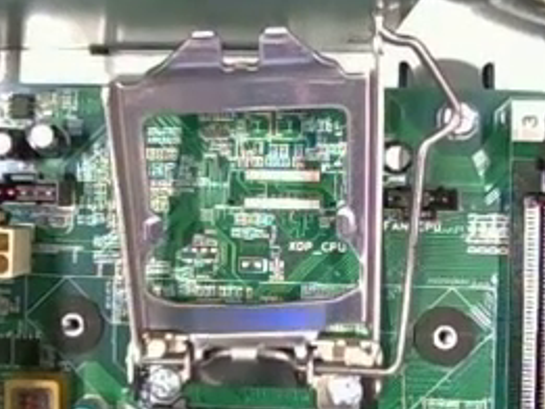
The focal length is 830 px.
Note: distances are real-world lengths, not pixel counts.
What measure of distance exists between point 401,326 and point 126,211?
59 mm

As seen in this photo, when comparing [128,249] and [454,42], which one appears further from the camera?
[454,42]

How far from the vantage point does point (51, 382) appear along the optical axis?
0.161m

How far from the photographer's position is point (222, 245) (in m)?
0.168

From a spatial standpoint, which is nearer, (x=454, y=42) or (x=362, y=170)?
(x=362, y=170)

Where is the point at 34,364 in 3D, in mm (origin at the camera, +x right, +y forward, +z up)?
(-49, 169, -33)

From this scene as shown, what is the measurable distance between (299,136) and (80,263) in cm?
5.2

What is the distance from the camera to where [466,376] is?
16.9cm

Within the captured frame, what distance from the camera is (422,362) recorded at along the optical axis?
16.9 cm

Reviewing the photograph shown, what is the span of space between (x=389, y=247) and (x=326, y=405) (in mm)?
34

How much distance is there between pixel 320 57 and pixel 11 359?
8.9 centimetres

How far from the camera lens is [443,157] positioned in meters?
0.168

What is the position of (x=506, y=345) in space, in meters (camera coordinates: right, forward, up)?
(0.046, 0.169, -0.028)

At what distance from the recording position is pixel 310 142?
16.8 centimetres

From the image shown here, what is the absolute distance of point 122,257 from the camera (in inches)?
6.64

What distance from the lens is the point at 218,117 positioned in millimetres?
168

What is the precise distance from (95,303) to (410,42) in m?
0.081

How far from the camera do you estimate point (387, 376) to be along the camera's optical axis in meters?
0.168

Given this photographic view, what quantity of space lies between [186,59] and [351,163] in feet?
0.120

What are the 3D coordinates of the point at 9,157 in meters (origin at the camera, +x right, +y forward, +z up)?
(-0.052, 0.159, 0.009)
